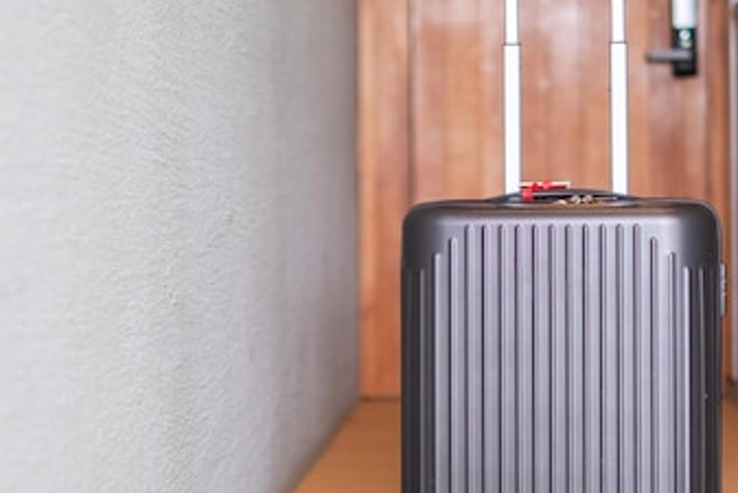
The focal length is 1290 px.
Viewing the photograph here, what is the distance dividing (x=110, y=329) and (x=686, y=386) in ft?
2.17

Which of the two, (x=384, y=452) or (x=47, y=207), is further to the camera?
(x=384, y=452)

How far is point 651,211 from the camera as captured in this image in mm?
1485

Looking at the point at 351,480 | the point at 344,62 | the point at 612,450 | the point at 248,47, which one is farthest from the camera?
the point at 344,62

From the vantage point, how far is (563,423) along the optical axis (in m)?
1.51

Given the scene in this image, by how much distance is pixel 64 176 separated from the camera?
1164mm

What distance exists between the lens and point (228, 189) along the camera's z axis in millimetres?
1879

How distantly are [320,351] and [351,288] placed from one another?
23.6 inches

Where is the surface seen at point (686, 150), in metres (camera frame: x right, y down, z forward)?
(0.89, -0.27, 3.60)

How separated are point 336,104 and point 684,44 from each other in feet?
3.49

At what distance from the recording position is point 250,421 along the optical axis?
2027 millimetres

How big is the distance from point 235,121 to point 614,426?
76 centimetres

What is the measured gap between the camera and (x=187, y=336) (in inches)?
63.6

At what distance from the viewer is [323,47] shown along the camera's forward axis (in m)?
2.93

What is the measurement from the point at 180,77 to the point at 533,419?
0.59 metres

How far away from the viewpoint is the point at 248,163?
2039mm

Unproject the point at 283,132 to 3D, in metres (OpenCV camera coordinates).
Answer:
(-0.16, -0.21, 2.39)

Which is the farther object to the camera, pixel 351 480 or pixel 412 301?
pixel 351 480

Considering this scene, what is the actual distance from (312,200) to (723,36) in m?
1.47

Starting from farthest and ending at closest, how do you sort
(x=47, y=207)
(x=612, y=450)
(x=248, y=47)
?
(x=248, y=47)
(x=612, y=450)
(x=47, y=207)

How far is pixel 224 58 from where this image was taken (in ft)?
6.04

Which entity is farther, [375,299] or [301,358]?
[375,299]

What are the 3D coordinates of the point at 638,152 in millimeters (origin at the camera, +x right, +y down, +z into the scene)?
(756, -264, 3600)
